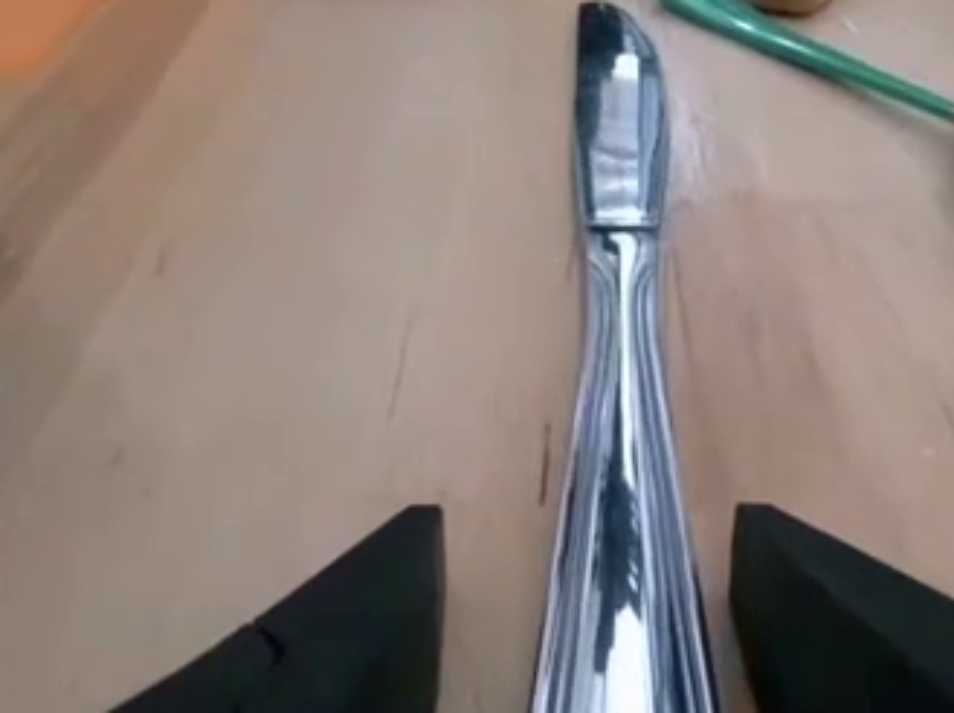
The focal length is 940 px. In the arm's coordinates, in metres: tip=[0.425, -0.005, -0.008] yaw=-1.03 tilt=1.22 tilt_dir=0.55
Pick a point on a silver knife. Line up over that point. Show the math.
Silver knife: at (607, 468)
Spot straight below the gripper: (593, 554)
Error right in the image ~ 0.002 m
Error up in the image ~ 0.014 m
Image right, in the arm's axes = (cos(yaw), sin(yaw)) = (cos(-1.03), sin(-1.03)) = (0.515, -0.857)
Image up, in the arm's axes = (-sin(yaw), cos(yaw)) = (0.857, 0.515)
Move = error right * image right + error up * image up = 0.002 * (0.515, -0.857) + 0.014 * (0.857, 0.515) = (0.013, 0.005) m
Goal = tip + move = (0.425, -0.005) + (0.013, 0.005) = (0.438, 0.000) m
Distance to move = sqrt(0.013**2 + 0.005**2) = 0.014 m
Lined up to begin with (within 0.02 m)? 0.014 < 0.02, so yes
